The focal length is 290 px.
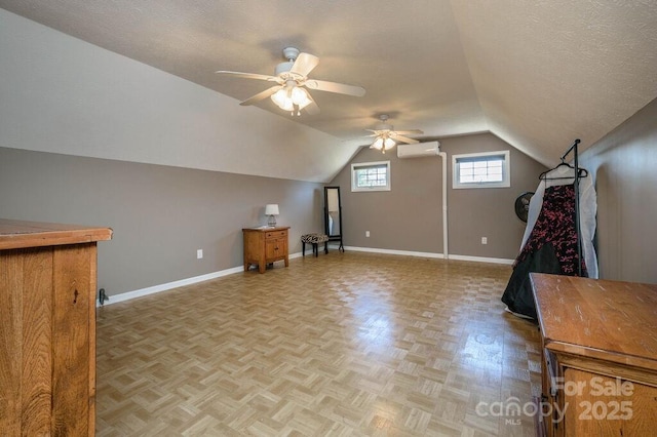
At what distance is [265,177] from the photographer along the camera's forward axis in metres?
5.43

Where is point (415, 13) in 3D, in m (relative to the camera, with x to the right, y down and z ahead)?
(0.57, -1.35, 1.92)

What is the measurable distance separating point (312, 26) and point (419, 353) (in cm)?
247

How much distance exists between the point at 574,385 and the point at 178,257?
14.0 feet

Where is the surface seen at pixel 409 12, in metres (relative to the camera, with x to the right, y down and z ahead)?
(0.53, -1.35, 1.91)

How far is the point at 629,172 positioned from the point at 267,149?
4169 mm

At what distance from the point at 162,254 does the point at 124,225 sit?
0.60 meters

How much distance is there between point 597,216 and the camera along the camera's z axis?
2.48m

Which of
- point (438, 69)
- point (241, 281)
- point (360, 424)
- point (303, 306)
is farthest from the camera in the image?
point (241, 281)

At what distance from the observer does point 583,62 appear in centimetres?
142

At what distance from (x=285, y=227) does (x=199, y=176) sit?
169 centimetres

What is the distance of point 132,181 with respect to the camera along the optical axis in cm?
358

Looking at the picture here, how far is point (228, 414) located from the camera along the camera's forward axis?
1.55 meters

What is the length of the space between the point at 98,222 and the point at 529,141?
17.2 feet

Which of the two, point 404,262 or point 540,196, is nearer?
point 540,196

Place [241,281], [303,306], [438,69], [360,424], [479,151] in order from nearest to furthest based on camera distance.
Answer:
[360,424]
[438,69]
[303,306]
[241,281]
[479,151]

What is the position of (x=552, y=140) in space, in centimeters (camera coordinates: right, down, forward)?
(225, -79, 292)

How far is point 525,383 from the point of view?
5.82ft

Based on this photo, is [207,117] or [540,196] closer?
[540,196]

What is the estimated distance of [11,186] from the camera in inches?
107

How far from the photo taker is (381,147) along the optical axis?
423 cm

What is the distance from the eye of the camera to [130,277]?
3.53m

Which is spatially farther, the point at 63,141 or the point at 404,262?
the point at 404,262
